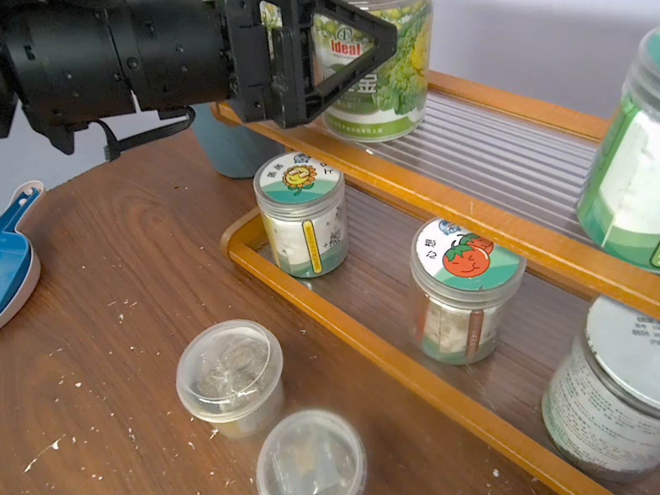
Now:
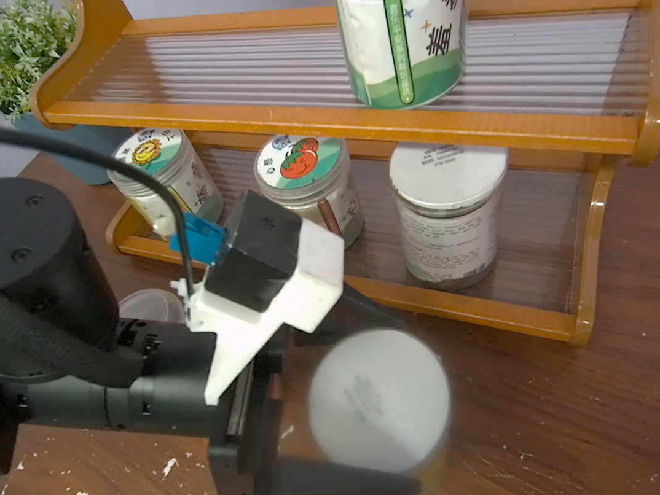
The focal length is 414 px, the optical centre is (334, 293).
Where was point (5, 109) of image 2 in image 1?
hidden
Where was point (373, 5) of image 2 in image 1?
out of view
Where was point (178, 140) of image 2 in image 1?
[335, 177]
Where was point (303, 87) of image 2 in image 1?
[510, 187]
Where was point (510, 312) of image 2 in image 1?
out of view
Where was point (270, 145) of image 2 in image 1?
[437, 224]
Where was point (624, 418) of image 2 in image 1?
out of view
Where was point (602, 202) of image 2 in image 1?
out of view
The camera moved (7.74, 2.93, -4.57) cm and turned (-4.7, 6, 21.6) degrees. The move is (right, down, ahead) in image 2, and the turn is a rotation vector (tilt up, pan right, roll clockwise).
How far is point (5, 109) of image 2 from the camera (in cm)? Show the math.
Match in image 1: hidden, so can't triangulate
Depth by eye ~ 50.7 cm
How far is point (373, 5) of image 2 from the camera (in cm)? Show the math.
Match in image 1: out of view, so can't triangulate
Depth by eye ~ 22.6 cm
